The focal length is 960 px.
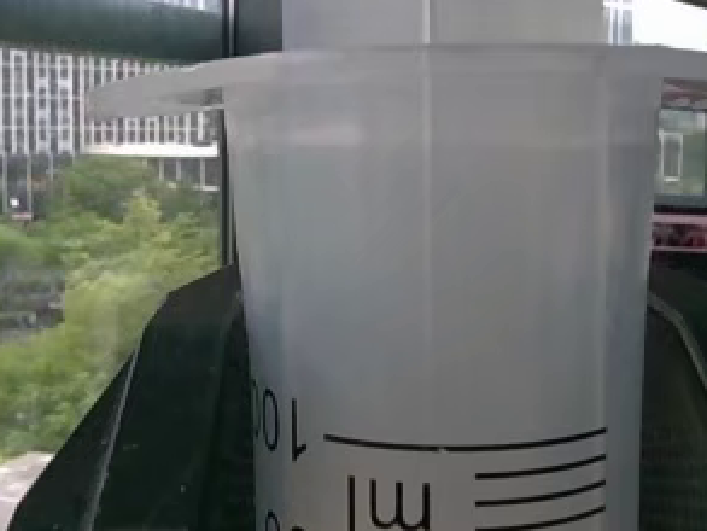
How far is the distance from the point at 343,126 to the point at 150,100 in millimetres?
18

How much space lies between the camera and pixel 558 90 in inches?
2.78

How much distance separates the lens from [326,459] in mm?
77

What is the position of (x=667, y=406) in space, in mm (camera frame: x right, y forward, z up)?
(26, 79, -11)

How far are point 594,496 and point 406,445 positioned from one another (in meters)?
0.02

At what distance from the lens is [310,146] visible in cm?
7.4

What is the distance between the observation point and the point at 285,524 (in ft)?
0.27

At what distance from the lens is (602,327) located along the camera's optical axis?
0.250 feet

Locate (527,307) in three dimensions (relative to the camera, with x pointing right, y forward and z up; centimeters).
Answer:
(1.3, 7.3, -0.3)

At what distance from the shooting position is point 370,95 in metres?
0.07

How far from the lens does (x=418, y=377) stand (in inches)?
2.88

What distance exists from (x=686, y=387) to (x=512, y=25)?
0.104 feet

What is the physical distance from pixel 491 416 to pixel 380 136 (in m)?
0.02

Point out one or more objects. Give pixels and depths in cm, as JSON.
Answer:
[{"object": "printed scale", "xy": [433, 474], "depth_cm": 7.4}]

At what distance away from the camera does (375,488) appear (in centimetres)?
7.5
